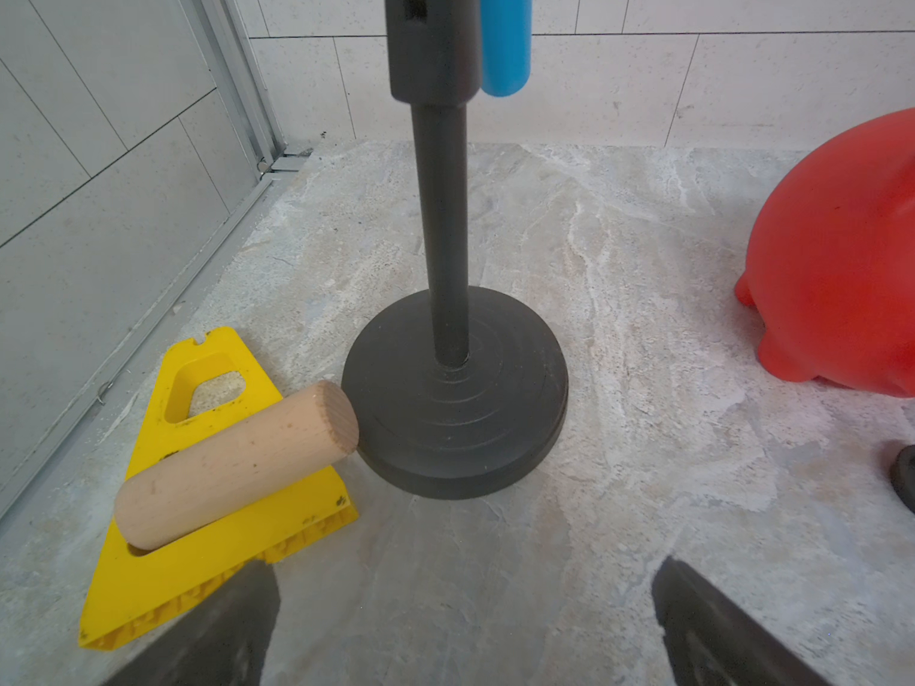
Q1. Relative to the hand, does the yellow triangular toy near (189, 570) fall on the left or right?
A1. That's left.

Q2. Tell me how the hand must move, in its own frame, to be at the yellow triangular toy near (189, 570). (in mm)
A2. It's 99 millimeters left, 44 millimeters down and 32 millimeters forward.

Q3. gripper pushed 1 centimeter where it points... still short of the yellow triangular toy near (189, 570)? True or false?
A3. True

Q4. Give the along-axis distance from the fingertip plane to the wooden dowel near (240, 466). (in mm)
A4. The wooden dowel near (240, 466) is 48 millimeters ahead.

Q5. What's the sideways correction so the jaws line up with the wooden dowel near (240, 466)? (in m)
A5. Roughly 0.08 meters left.

